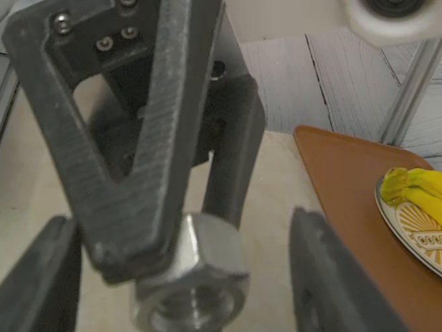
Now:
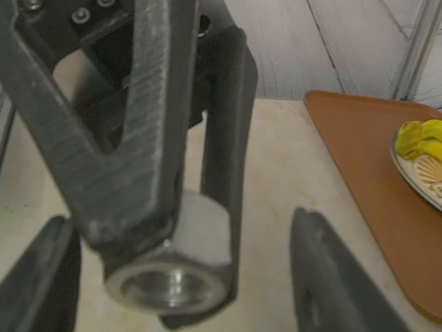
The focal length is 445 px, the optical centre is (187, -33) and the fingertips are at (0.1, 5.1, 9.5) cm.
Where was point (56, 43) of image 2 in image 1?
[79, 66]
